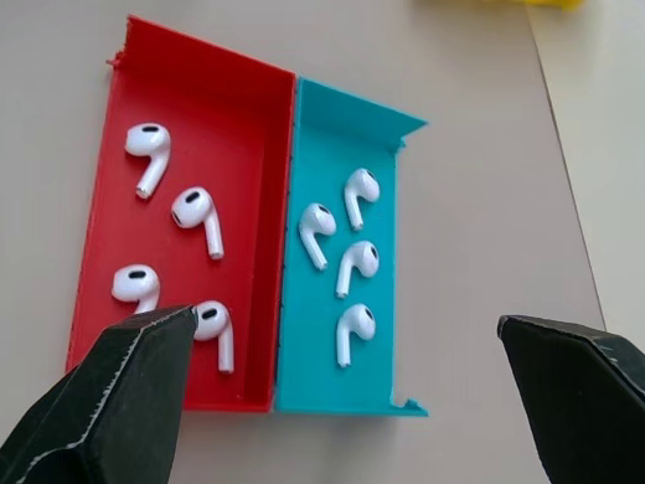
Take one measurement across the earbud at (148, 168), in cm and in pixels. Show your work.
Physical span: about 3.1 cm
Edges: (148, 123), (148, 197)
Span in the image = 197 - 123 = 74 px
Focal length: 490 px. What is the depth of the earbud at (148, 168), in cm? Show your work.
Distance = focal length * physical span / span in the image = 490 * 3.1 / 74 = 20.5 cm
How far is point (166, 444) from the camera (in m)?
0.084
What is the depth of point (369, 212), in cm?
25.8
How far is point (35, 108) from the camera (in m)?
0.199
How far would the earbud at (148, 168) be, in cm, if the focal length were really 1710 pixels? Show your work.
Distance = focal length * physical span / span in the image = 1710 * 3.1 / 74 = 71.6 cm
